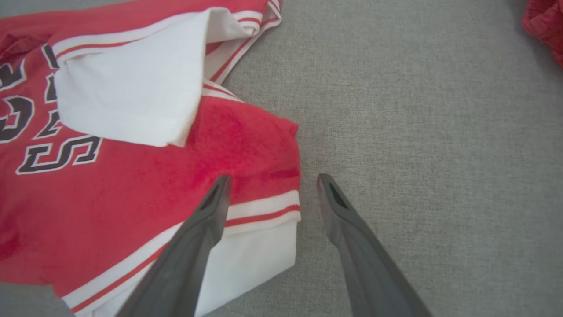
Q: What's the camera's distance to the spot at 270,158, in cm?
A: The estimated depth of the spot at 270,158 from the camera is 11.8 cm.
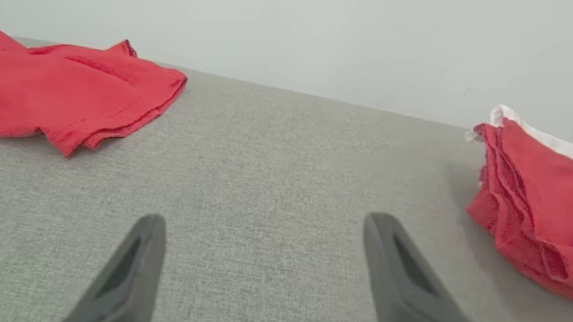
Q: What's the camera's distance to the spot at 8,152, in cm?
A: The estimated depth of the spot at 8,152 from the camera is 29.8 cm.
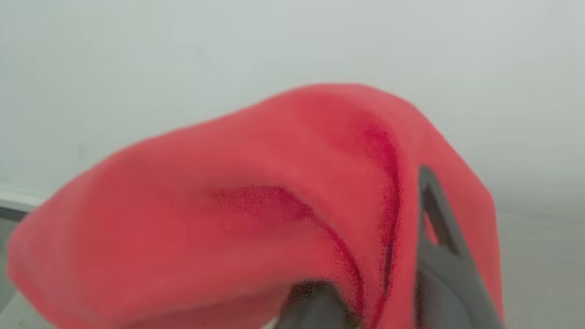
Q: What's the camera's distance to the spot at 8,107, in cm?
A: The estimated depth of the spot at 8,107 from the camera is 66.3 cm.
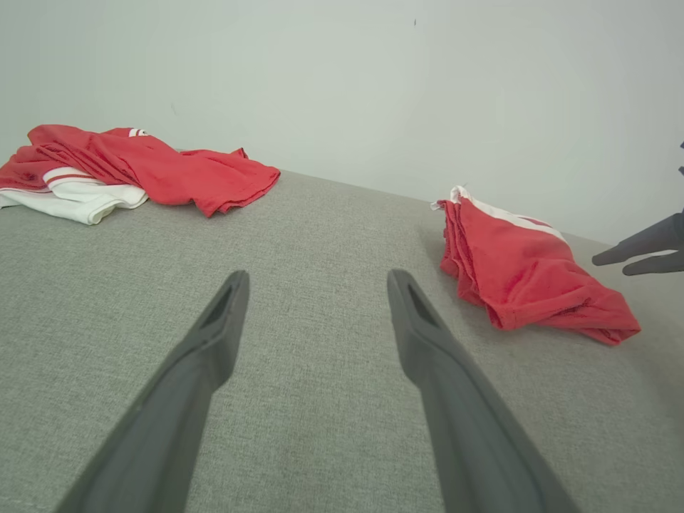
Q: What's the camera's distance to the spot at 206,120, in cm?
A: The estimated depth of the spot at 206,120 from the camera is 66.0 cm.
